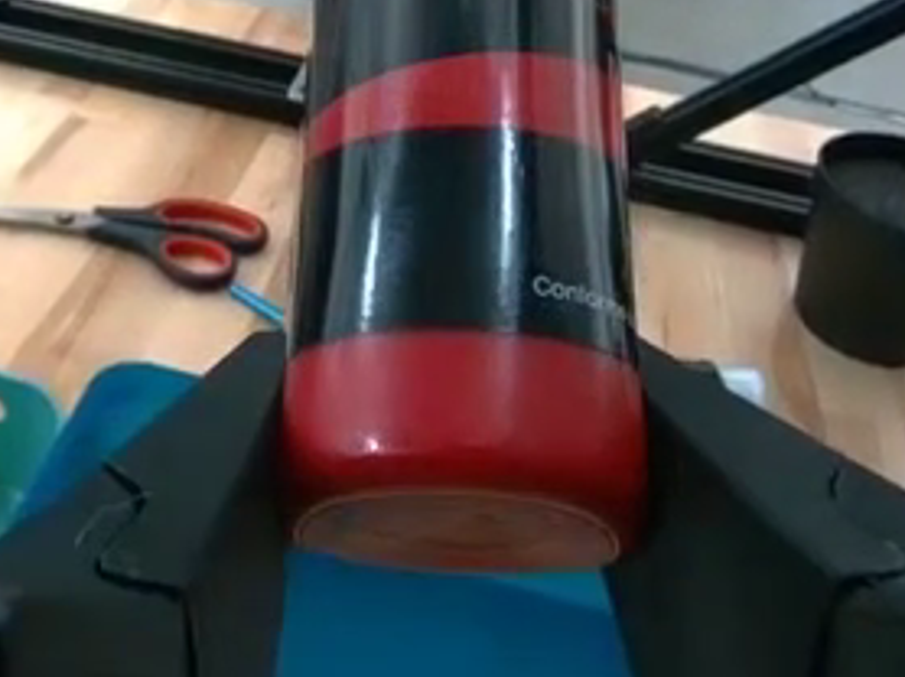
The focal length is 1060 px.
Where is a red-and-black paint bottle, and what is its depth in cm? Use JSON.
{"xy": [460, 375], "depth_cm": 7.9}
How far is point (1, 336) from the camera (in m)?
0.54
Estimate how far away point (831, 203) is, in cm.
58.4
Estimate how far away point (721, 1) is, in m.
3.31
